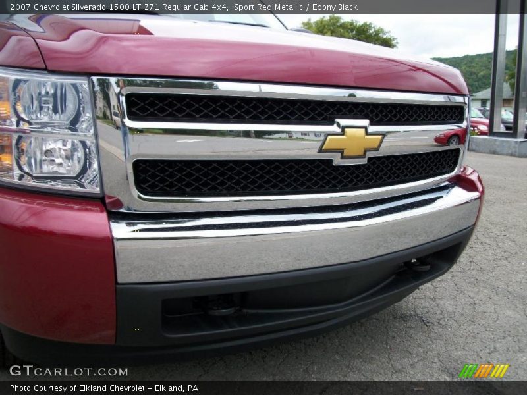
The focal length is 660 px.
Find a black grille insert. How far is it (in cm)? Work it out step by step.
Pixel: (281, 111)
Edges: (128, 106), (463, 114)
Apparent span = sqrt((463 - 128)**2 + (114 - 106)**2) = 335 px
Physical span ~ 99.5 cm
Distance = focal length * physical span / apparent span = 660 * 99.5 / 335 = 196.0 cm
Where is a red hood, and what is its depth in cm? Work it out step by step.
Pixel: (226, 54)
Edges: (16, 21), (460, 77)
Apparent span = sqrt((460 - 16)**2 + (77 - 21)**2) = 448 px
Physical span ~ 132.2 cm
Distance = focal length * physical span / apparent span = 660 * 132.2 / 448 = 194.8 cm
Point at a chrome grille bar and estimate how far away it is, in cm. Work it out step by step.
Pixel: (249, 140)
Edges: (99, 140), (466, 130)
Apparent span = sqrt((466 - 99)**2 + (140 - 130)**2) = 367 px
Physical span ~ 105.6 cm
Distance = focal length * physical span / apparent span = 660 * 105.6 / 367 = 189.9 cm
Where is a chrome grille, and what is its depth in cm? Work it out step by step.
Pixel: (265, 144)
Edges: (99, 144), (462, 147)
Apparent span = sqrt((462 - 99)**2 + (147 - 144)**2) = 363 px
Physical span ~ 108.3 cm
Distance = focal length * physical span / apparent span = 660 * 108.3 / 363 = 196.9 cm
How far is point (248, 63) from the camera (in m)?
1.912
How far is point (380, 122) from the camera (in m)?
2.188
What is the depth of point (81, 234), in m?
1.778
